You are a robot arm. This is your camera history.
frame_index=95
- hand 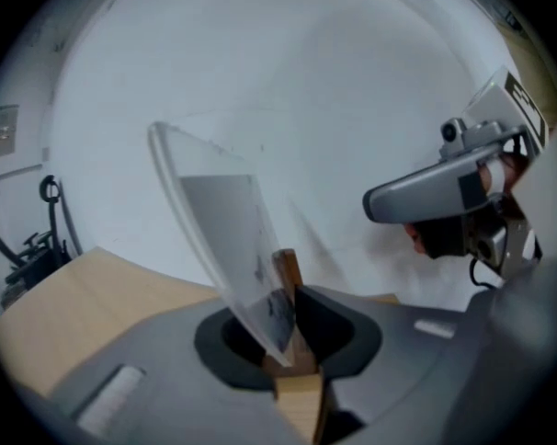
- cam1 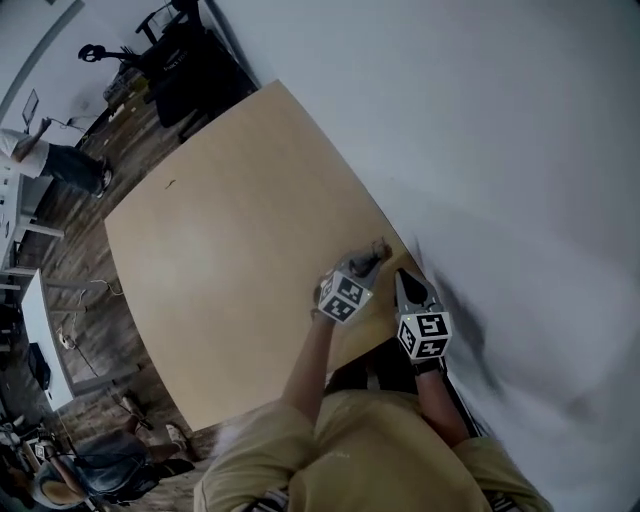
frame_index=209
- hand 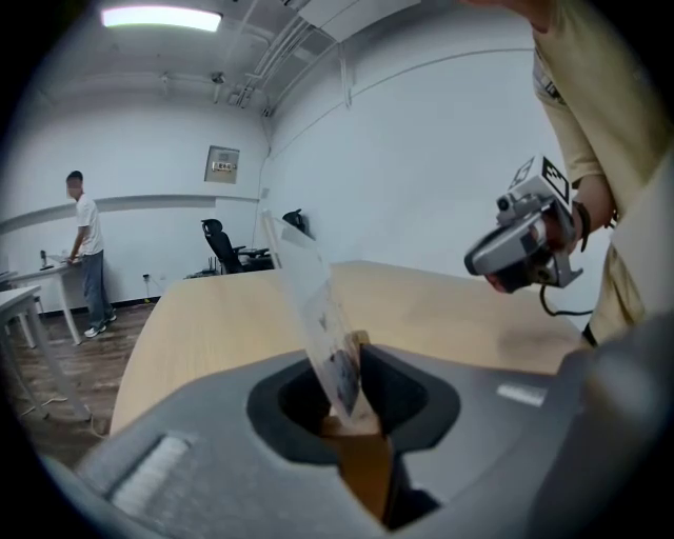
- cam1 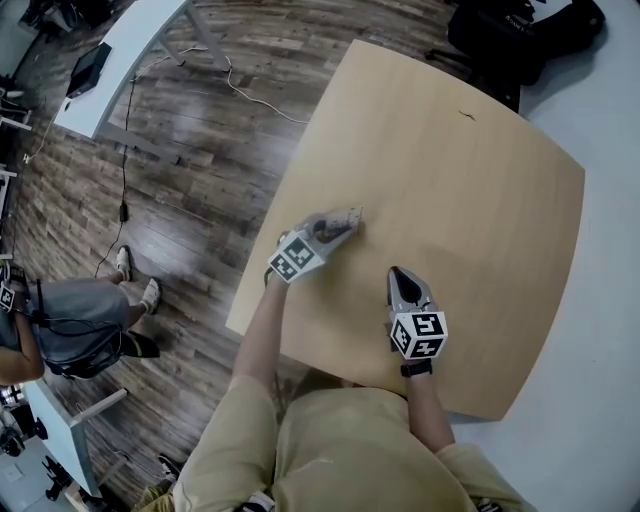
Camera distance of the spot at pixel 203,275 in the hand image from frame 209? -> approx. 170.2 cm
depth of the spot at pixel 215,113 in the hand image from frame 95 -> approx. 15.0 cm
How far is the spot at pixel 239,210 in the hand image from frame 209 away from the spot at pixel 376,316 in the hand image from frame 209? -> approx. 252.2 cm
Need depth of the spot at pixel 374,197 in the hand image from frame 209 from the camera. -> approx. 95.5 cm
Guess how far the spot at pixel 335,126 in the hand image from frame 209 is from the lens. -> approx. 111.0 cm
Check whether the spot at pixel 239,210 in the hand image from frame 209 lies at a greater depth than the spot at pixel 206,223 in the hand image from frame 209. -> yep
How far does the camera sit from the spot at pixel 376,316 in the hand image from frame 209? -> approx. 31.5 cm
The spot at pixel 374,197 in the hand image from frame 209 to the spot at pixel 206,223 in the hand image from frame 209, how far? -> approx. 163.2 cm
